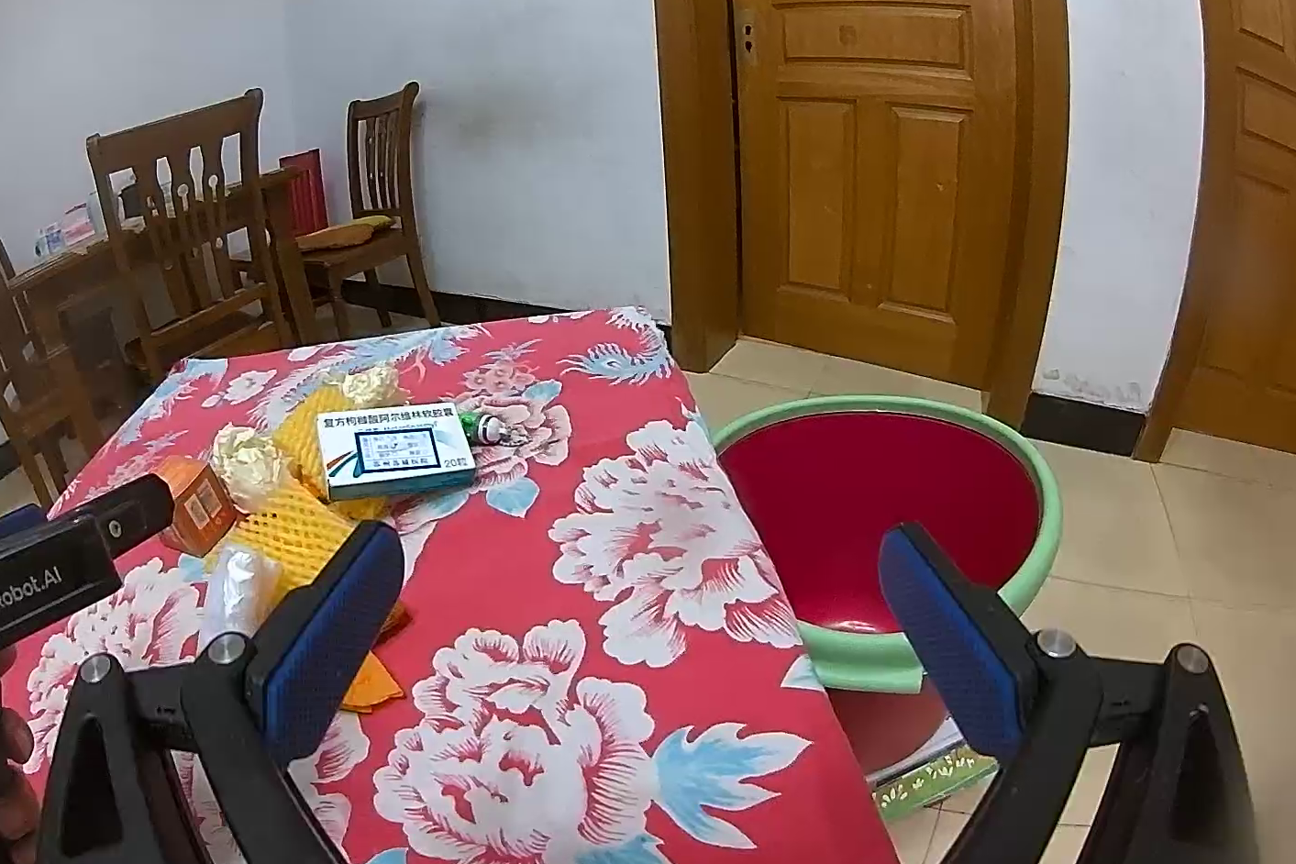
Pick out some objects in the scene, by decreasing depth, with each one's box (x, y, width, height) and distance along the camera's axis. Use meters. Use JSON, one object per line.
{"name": "wooden chair", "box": [304, 82, 136, 256], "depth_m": 1.775}
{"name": "wooden chair", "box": [87, 88, 204, 294], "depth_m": 0.856}
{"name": "red green plastic bucket", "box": [715, 395, 346, 375], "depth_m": 0.451}
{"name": "small green bottle", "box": [459, 411, 48, 34], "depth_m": 0.357}
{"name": "white medicine box", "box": [317, 402, 158, 99], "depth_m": 0.302}
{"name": "yellow foam net", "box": [271, 384, 82, 112], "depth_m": 0.292}
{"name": "yellow foam net", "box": [328, 497, 63, 25], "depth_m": 0.284}
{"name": "yellow foam net", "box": [232, 482, 125, 107], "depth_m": 0.255}
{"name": "clear plastic bag", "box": [198, 539, 84, 109], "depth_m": 0.190}
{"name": "orange cloth", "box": [341, 653, 63, 61], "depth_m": 0.186}

